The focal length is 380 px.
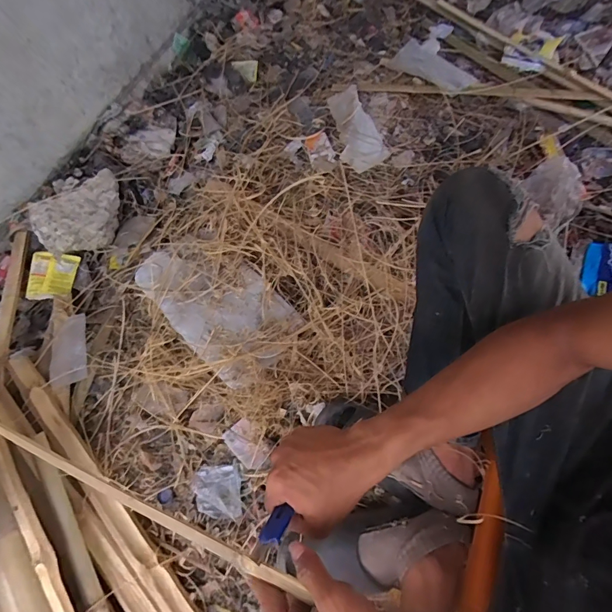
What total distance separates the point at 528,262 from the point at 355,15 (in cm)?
112.1

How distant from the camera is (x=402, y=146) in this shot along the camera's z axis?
0.960m

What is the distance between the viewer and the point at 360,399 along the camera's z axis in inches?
30.02

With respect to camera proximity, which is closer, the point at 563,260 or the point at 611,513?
the point at 611,513

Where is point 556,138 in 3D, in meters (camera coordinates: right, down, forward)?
(0.592, -0.396, 0.892)

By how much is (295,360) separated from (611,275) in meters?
0.665

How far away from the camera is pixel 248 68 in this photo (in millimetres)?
1147

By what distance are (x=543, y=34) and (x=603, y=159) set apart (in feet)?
1.403

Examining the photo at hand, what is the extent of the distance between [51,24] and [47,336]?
719 millimetres

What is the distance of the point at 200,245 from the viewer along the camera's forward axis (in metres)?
0.781

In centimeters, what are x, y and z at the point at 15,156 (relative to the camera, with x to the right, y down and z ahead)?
(-70.5, -36.2, 91.5)

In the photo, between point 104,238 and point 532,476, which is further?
point 104,238

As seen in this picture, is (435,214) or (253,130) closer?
(435,214)

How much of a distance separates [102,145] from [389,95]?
78.9cm

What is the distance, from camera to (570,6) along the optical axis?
1.068 meters

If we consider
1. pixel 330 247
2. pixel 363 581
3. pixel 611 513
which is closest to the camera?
pixel 611 513

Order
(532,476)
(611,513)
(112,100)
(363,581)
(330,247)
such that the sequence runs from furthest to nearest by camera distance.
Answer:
(112,100), (330,247), (363,581), (532,476), (611,513)

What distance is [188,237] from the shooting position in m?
0.864

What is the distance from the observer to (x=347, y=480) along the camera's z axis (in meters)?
0.359

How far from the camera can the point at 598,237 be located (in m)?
0.799

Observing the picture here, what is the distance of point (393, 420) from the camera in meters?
0.379

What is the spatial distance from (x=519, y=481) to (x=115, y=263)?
93.6 cm

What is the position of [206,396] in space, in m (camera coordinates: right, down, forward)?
(-0.197, 0.179, 0.746)
